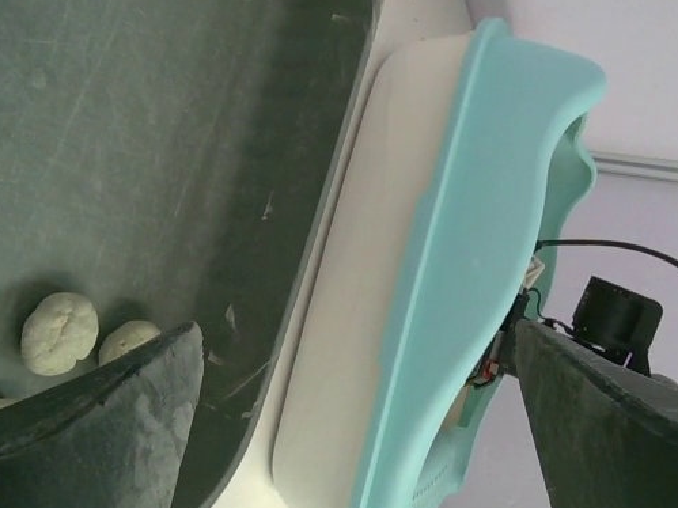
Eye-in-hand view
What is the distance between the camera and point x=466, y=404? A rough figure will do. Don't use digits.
Twenty-five inches
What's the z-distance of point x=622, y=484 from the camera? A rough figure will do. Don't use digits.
Three inches
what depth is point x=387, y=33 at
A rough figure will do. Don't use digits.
Eighteen inches
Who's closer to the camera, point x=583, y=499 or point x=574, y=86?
Point x=583, y=499
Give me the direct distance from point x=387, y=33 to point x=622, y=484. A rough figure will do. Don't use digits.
Seventeen inches
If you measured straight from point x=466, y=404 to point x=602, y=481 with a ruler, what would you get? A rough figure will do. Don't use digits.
Twenty-two inches
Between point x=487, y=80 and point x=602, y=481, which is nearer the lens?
Point x=602, y=481
